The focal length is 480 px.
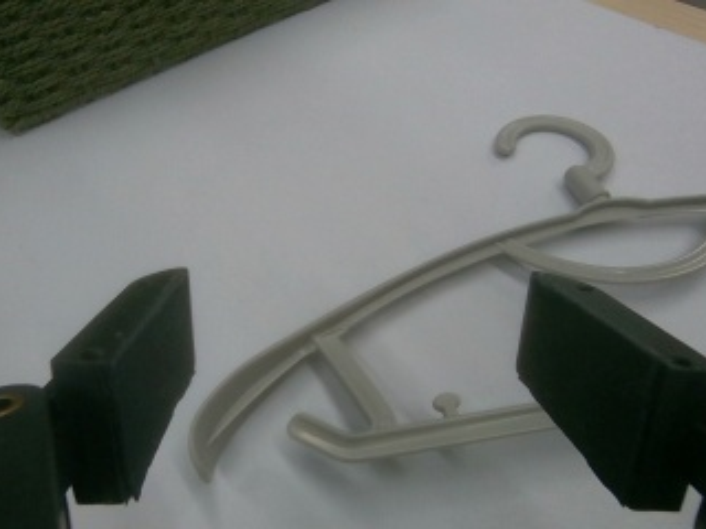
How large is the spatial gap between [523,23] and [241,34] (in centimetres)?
22.4

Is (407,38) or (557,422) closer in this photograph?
(557,422)

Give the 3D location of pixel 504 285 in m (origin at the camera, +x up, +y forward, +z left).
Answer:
(-0.010, 0.238, -0.072)

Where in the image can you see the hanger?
(508, 236)

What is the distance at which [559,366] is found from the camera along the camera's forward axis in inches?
3.54

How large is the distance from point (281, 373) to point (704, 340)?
0.184 meters

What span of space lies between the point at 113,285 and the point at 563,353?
0.220 m

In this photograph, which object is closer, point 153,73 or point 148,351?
point 148,351

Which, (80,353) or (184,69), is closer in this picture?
(80,353)

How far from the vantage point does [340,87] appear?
0.339 m

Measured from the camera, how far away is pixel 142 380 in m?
0.072

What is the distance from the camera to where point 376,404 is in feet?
0.630

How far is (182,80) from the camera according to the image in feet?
1.136

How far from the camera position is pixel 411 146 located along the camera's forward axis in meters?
0.300

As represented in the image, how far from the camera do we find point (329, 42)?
14.76 inches

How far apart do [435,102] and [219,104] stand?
0.148 meters

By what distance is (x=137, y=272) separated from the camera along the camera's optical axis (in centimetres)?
24.4

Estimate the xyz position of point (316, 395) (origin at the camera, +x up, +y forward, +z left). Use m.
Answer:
(-0.056, 0.205, 0.016)
